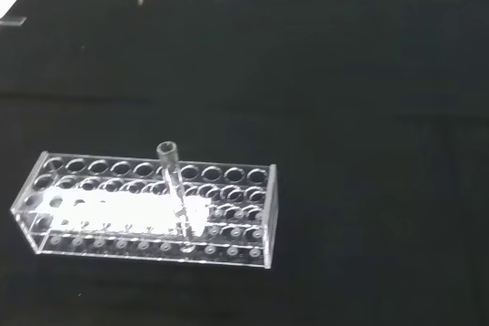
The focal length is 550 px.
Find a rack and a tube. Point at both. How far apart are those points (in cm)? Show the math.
Rack: pixel (94, 219), depth ≈ 57.4 cm
Tube: pixel (169, 178), depth ≈ 50.3 cm
Gap in the image plane ≈ 10.1 cm
Depth gap = 57.4 - 50.3 = 7.1 cm
Distance = √(gap in the image plane² + depth gap²) = √(10.1² + 7.1²) = 12.3 cm
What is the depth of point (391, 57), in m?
0.830
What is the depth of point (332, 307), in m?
0.545
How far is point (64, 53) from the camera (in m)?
0.842
